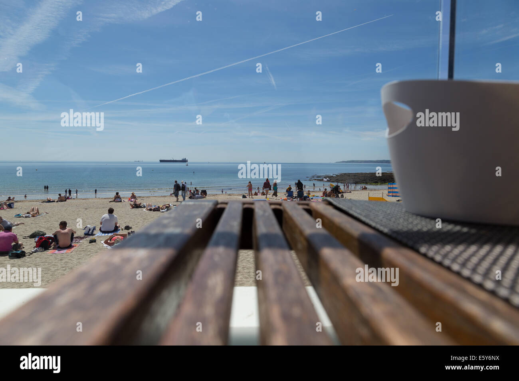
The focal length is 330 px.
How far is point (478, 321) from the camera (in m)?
0.380
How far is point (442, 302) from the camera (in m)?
0.435
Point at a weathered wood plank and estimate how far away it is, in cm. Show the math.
Position in the image: (352, 294)
Opposite edges: (283, 221), (440, 344)
Size in pixels = √((440 - 283)² + (344 - 221)²) = 199 px
Real size ≈ 28.0 cm
Distance = focal length × real size / size in pixels = 330 × 28.0 / 199 = 46.4 cm
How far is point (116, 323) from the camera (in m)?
0.365
